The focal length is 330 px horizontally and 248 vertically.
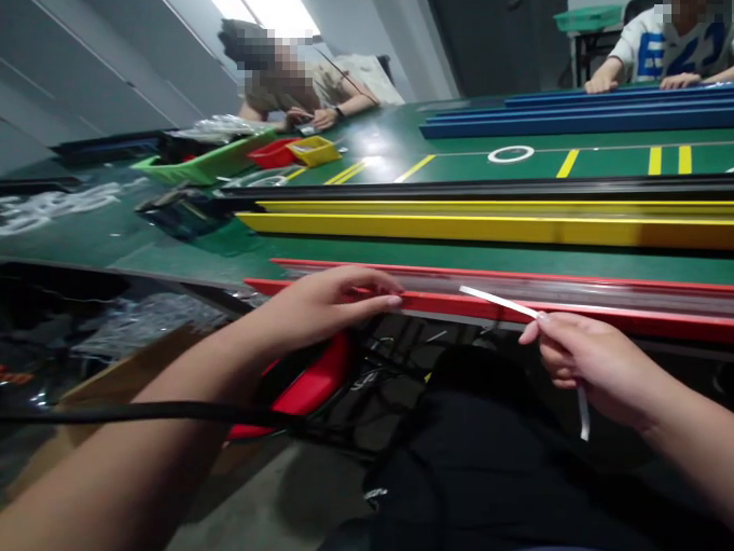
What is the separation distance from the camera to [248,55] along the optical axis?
1.452 metres

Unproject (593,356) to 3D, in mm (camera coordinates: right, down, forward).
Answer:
(155, 79, 201)

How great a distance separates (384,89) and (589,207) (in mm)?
1992

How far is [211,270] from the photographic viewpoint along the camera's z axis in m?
0.791

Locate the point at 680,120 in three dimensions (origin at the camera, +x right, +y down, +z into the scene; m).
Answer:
(0.641, -0.465, 0.534)

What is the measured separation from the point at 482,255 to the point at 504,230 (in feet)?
0.194

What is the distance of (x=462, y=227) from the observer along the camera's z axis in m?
0.495

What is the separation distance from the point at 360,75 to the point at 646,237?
216.2cm

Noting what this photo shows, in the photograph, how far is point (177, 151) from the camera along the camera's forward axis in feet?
4.086

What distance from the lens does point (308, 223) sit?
2.387 feet

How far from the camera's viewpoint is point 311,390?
67.4 centimetres

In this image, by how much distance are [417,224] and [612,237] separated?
0.302 m

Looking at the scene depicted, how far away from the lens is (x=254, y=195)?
3.162 feet

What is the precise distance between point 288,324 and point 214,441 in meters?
0.130

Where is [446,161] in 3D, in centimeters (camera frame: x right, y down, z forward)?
(18.5, -37.3, 82.7)

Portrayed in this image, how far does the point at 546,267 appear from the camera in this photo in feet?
1.305

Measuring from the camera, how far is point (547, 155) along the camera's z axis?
0.660 metres

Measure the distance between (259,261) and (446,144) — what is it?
0.600m
